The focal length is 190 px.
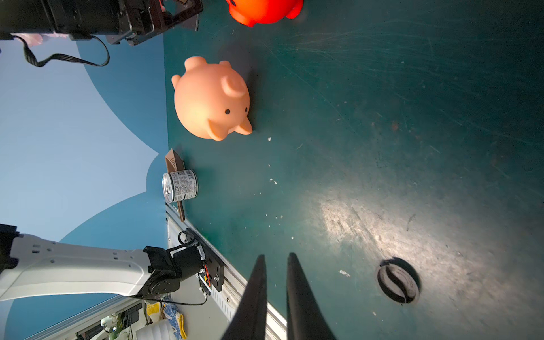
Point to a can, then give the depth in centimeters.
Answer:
(179, 187), 46.6 centimeters

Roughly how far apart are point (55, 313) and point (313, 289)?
2.856 ft

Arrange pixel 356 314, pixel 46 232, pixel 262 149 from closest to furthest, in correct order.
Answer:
pixel 356 314 → pixel 262 149 → pixel 46 232

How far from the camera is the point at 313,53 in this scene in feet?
0.754

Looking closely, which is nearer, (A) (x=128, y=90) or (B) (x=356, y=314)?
(B) (x=356, y=314)

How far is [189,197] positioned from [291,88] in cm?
37.9

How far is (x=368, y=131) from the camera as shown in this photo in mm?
194

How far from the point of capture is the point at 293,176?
26.7cm

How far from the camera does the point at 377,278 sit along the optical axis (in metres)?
0.197

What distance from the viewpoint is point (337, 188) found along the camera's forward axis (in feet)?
0.728

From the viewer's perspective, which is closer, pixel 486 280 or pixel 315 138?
pixel 486 280

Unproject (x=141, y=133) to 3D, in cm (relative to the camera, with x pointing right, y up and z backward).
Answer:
(-42.2, 8.8, -62.2)

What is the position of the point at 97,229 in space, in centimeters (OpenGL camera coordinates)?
(-54.3, -19.7, -59.9)

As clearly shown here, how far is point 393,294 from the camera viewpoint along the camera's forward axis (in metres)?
0.187

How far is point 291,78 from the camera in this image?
0.838ft

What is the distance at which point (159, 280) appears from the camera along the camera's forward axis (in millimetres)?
399

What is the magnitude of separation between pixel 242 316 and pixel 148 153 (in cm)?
71.7

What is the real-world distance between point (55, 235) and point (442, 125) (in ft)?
2.835
